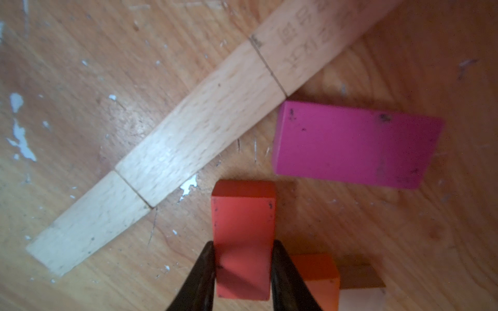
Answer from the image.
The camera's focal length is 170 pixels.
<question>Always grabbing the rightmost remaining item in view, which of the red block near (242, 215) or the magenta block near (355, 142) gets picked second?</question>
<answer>the red block</answer>
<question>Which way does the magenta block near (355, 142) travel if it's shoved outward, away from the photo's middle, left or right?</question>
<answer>right</answer>
